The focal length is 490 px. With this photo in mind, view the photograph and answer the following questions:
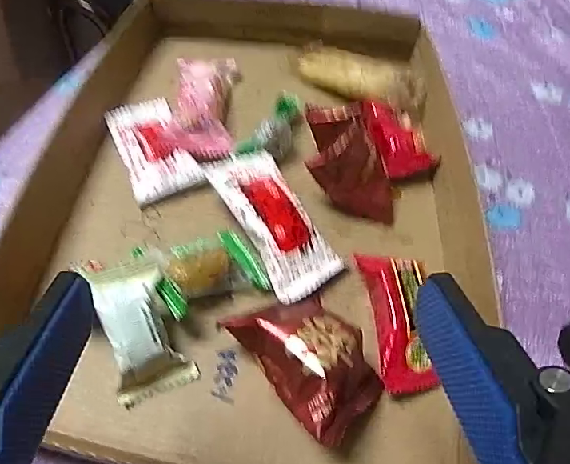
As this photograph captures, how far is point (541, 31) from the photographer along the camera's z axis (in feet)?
1.245

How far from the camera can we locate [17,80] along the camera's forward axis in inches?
49.49

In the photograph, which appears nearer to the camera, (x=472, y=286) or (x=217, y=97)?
(x=472, y=286)

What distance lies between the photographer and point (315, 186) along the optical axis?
0.859ft

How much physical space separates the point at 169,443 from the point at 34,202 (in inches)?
4.94

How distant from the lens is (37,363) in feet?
0.274

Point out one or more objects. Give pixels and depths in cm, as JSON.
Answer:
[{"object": "cardboard tray", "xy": [287, 22], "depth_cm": 32.9}, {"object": "snacks", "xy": [260, 199], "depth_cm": 22.5}]

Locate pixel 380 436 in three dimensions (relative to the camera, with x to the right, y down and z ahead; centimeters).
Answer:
(3.9, 8.4, 18.6)

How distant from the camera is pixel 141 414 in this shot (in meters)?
0.184

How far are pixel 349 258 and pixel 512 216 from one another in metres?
0.103

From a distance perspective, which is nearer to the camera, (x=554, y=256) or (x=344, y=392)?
(x=344, y=392)

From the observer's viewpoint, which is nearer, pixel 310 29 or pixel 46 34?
pixel 310 29

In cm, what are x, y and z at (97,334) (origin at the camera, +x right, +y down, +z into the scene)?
(-8.1, 4.7, 20.3)

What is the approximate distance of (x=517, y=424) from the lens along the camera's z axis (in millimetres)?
69

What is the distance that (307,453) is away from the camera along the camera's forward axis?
0.180m

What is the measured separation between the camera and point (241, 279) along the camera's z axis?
8.58 inches

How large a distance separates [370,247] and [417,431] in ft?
0.310

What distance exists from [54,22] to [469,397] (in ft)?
5.051
